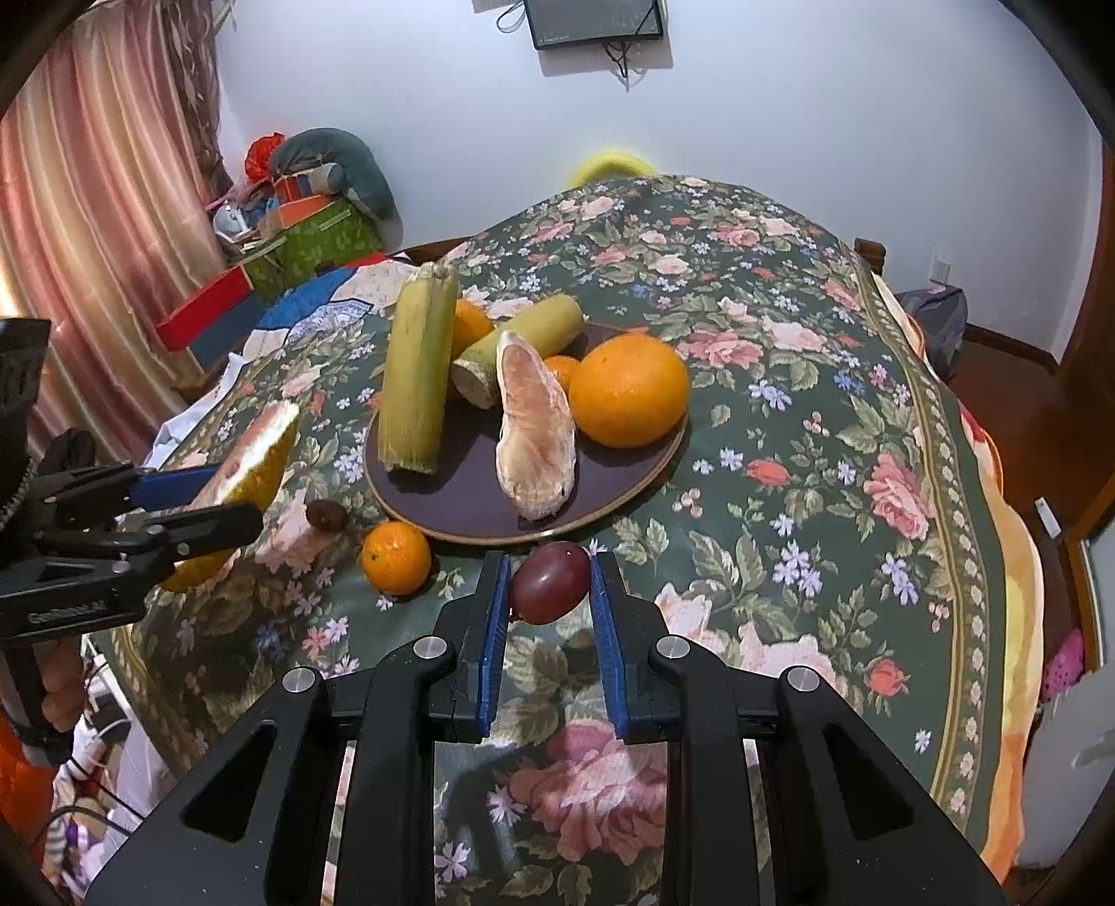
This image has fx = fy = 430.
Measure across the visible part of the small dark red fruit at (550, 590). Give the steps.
True size: about 2.3 cm
Edge pixels: (550, 542), (550, 622)
Size in pixels = 622 - 542 = 80 px
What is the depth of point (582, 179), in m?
1.217
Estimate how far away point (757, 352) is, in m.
0.272
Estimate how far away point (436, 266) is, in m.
0.209
